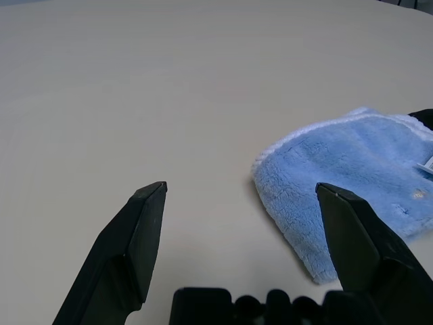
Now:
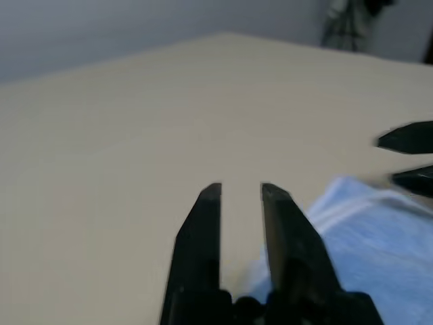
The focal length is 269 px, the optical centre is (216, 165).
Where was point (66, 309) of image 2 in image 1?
[119, 177]
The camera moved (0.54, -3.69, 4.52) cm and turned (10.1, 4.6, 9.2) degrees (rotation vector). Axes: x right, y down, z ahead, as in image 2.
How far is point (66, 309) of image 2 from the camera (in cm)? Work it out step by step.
Match in image 1: (119, 177)
Lens distortion: small
Without the rotation = (119, 177) rotated by (-10.1, -4.6, -9.2) degrees = (98, 245)
Disparity in y = 245 − 309 = -64 px
Pixels from centre = 245 − 165 = 80 px
Depth = (focal length × move down − pixels from centre × move ahead) ÷ disparity = (269 × (-3.69) − 80 × 4.52) ÷ (-64) = (-992.61 − 361.6) ÷ (-64) = -1354.21 ÷ (-64) = 21.2 cm
